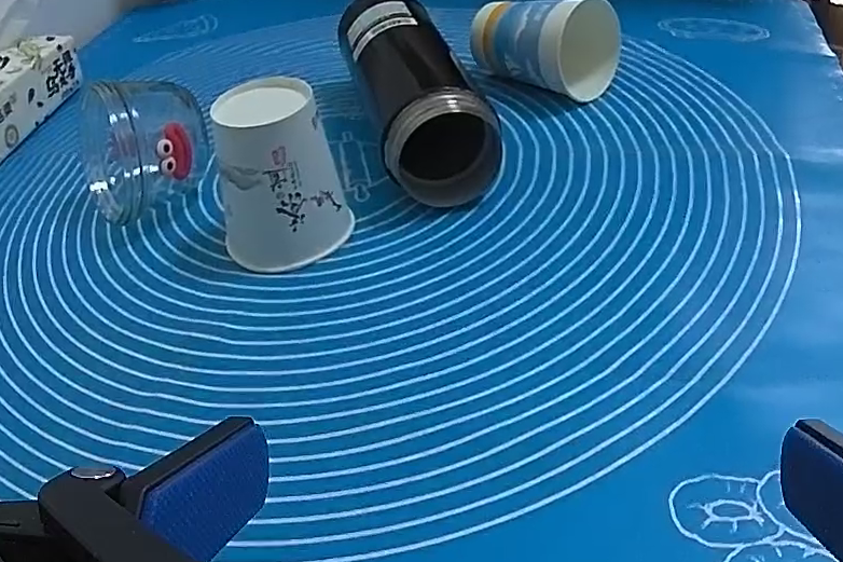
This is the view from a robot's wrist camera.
Q1. Please estimate the real-world length of the white paper cup at column 285, row 209, taking its longest visible dimension. Measure in centimeters.
A1. My estimate is 9.4 centimetres.

Q2. Let me know the depth of the white paper cup at column 285, row 209. Measure in centimeters.
A2. It's roughly 37.1 centimetres from the lens.

